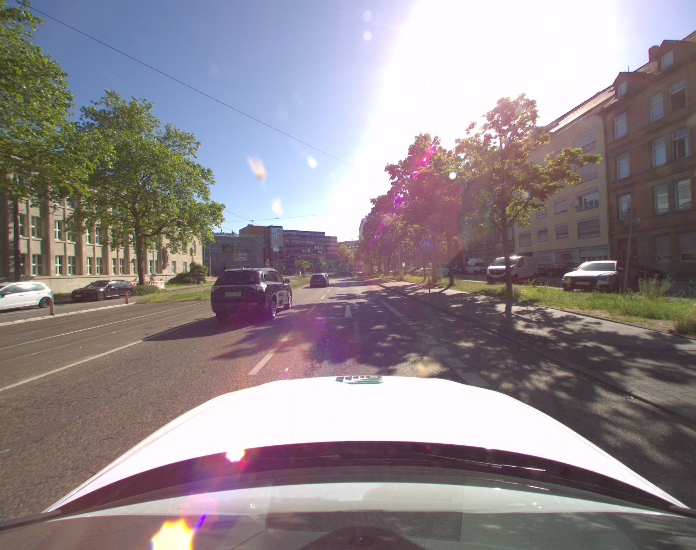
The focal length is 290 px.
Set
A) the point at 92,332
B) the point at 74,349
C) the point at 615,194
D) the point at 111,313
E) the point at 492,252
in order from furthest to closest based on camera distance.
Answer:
the point at 492,252 → the point at 615,194 → the point at 111,313 → the point at 92,332 → the point at 74,349

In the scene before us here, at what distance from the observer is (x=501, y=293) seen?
41.9ft

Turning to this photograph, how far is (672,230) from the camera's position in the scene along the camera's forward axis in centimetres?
2019

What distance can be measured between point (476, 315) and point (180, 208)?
90.0ft

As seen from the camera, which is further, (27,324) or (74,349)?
(27,324)

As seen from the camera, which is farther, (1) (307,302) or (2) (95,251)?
(2) (95,251)

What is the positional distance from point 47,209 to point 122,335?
31.4 meters

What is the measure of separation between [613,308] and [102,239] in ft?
150

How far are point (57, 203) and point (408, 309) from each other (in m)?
33.3

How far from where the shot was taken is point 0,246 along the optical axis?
24680 millimetres

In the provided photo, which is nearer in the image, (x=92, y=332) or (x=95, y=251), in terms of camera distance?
(x=92, y=332)

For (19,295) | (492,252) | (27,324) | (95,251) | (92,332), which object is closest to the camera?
(92,332)

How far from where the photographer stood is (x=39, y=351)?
21.9 ft

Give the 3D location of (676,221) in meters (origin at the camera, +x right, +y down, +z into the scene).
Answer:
(23.68, -3.79, 19.93)

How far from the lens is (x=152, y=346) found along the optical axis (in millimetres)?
6630

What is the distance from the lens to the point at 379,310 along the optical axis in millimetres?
11419

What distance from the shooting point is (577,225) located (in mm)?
28446

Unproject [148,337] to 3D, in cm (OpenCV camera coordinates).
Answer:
(-514, 159, 759)

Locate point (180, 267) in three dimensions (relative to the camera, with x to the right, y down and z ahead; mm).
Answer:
(-28673, -1313, 49953)

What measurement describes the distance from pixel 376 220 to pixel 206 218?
83.5ft

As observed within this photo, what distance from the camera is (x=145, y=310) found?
14.5m

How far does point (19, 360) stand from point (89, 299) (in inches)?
750

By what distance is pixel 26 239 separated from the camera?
2663 centimetres
